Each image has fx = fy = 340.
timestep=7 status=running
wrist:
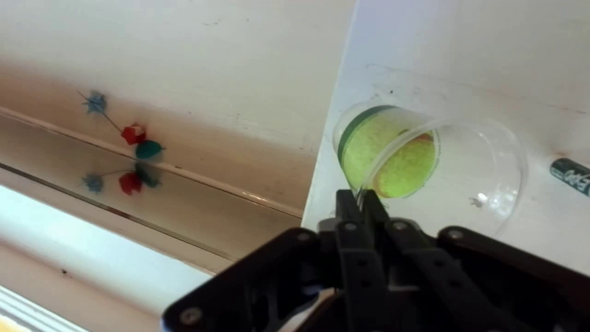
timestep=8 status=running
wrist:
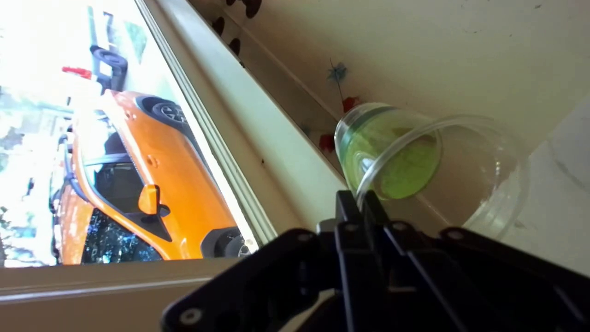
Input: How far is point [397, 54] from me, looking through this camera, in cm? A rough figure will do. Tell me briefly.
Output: Approximately 72 cm.
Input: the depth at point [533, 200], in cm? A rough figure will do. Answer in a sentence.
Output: It's 32 cm away.
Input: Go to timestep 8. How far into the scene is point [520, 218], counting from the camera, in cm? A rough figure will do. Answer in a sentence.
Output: That's 32 cm.
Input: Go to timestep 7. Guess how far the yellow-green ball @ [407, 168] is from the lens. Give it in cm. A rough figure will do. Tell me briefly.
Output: Somewhere near 20 cm.
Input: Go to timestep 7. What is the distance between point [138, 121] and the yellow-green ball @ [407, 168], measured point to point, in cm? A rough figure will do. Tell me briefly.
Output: Around 64 cm, point to point.
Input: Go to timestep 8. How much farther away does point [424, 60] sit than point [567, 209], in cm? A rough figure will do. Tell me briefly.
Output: Something like 37 cm.
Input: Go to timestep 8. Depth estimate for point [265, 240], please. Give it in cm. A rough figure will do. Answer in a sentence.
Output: Point [265, 240] sits about 41 cm away.
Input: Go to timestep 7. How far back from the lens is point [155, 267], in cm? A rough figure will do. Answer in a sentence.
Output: That's 37 cm.
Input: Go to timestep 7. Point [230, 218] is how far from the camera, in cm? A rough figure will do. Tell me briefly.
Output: Roughly 62 cm from the viewpoint.
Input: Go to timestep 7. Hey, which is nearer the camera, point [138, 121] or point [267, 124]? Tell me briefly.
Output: Point [267, 124], by the look of it.
